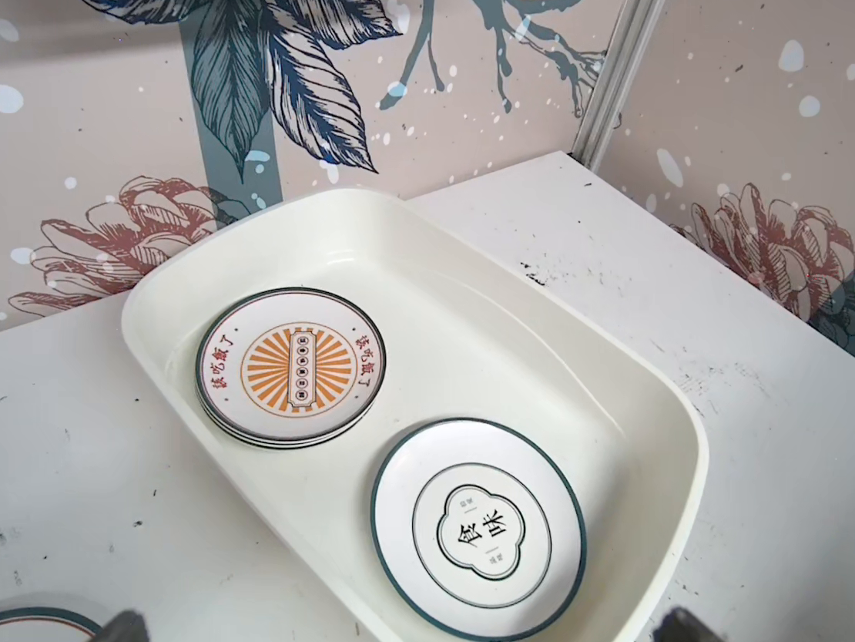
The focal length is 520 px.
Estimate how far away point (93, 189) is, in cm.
51.6
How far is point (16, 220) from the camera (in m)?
0.49
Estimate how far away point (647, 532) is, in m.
0.41
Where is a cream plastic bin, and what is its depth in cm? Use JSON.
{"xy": [492, 352], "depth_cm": 56.5}
